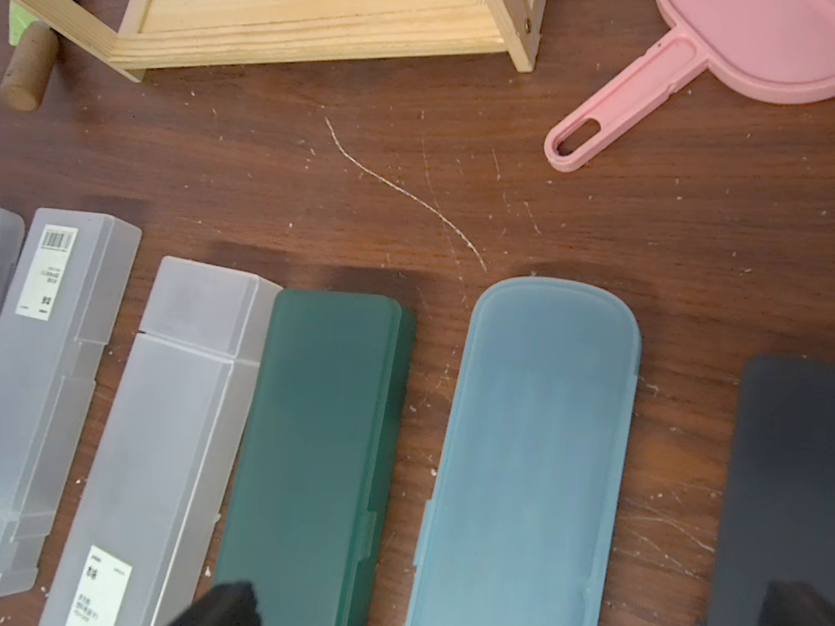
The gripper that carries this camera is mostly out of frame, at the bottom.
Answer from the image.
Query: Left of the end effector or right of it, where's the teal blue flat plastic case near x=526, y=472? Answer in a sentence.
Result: In the photo, the teal blue flat plastic case near x=526, y=472 is found to the right of the gripper.
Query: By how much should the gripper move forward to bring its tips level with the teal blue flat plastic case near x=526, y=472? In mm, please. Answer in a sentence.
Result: The along-axis distance from the fingertips to the teal blue flat plastic case near x=526, y=472 works out to 110 mm.
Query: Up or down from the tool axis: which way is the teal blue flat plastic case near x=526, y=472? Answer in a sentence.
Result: In the gripper's own frame, pointing straight at the teal blue flat plastic case near x=526, y=472 requires the gripper to move down.
